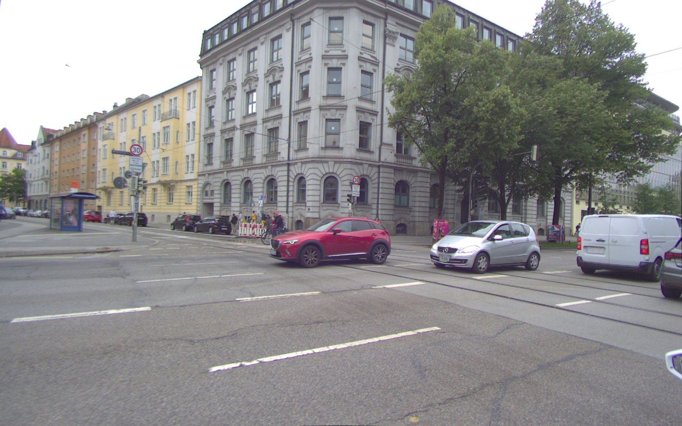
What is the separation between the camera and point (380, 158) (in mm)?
30057

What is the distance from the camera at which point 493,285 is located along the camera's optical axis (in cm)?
776

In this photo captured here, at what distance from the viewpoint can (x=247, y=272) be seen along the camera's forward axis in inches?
336

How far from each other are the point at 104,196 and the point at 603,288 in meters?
70.0

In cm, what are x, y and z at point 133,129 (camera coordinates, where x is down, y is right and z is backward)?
(-1268, -3195, -5328)

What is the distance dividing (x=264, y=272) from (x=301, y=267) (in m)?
1.35

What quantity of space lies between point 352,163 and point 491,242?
19728mm

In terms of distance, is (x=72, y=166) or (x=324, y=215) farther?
(x=72, y=166)

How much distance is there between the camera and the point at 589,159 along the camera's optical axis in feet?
83.8

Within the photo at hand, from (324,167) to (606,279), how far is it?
2247 cm

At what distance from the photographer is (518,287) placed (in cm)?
754

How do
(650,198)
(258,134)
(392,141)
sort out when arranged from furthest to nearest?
(650,198) > (258,134) > (392,141)

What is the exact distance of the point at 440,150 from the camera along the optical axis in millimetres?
20839

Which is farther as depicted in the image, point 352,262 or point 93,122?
point 93,122

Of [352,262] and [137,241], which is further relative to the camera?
[137,241]

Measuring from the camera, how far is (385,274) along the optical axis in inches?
346

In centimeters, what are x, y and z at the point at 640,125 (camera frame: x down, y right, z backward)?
(-588, 2025, -2382)

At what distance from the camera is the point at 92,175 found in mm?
64140

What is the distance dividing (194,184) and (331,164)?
21.4 metres

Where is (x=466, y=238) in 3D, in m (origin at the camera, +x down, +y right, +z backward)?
(0.68, 3.77, -10.76)

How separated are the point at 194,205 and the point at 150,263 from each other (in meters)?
34.7

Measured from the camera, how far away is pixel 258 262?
1034cm

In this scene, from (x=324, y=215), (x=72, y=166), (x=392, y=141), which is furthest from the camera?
(x=72, y=166)
